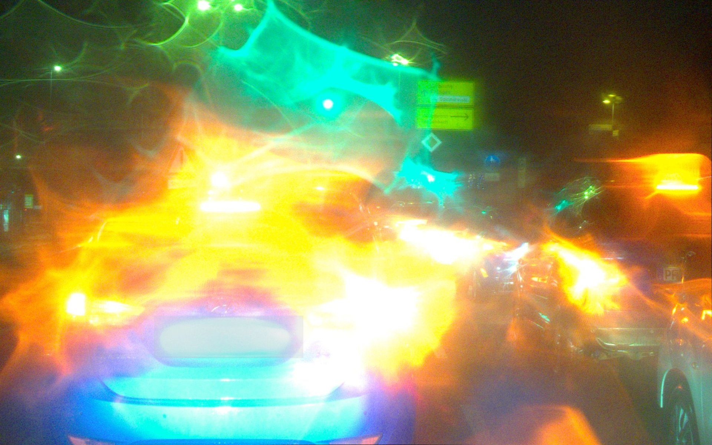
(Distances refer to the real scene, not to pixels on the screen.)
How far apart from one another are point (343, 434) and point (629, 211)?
4.81 m

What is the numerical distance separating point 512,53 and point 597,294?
40465 millimetres

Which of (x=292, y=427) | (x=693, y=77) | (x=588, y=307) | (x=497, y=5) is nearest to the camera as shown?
(x=292, y=427)

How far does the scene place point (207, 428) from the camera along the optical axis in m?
5.53

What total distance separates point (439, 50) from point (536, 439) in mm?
42477

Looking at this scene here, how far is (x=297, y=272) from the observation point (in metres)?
5.64

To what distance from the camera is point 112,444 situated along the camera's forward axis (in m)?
5.66

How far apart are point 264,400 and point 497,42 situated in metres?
45.0

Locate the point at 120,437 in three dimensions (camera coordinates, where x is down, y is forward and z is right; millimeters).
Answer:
(964, 5615, -1031)

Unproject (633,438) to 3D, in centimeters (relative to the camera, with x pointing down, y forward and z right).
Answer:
(145, 838, 185)

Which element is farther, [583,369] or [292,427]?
[583,369]

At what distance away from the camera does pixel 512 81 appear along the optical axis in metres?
49.6

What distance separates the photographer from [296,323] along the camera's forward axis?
5619 millimetres

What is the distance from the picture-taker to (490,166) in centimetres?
4986

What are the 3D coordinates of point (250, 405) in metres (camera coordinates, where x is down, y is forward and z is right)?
(0.82, 5.58, -0.45)

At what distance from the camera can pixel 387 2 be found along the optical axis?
49.4 m

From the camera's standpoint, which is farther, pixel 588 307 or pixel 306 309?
pixel 588 307

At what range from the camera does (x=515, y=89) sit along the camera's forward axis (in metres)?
49.7

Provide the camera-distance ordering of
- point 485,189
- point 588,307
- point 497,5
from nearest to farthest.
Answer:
point 588,307 < point 485,189 < point 497,5

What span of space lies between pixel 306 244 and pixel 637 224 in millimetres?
4718

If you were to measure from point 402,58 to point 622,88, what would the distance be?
8.49 meters

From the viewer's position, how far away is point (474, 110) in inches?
1961
